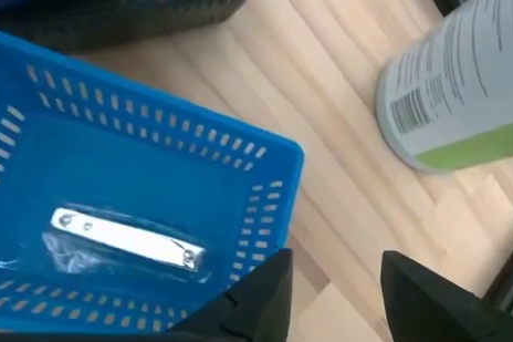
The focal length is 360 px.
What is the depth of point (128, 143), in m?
0.210
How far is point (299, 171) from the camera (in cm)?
19.3
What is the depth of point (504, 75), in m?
0.186
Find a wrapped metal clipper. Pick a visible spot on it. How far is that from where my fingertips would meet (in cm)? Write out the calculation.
Where the fingertips would meet: pixel (345, 262), depth ≈ 10.9 cm
Wrapped metal clipper: pixel (126, 240), depth ≈ 19.7 cm
Forward = object depth - fingertip depth = 19.7 - 10.9 = 8.8 cm
Right of the fingertips ≈ -11.2 cm
Down from the fingertips ≈ 0.3 cm
Distance = sqrt(forward^2 + right^2 + down^2) = sqrt(8.8^2 + (-11.2)^2 + 0.3^2) = 14.2 cm
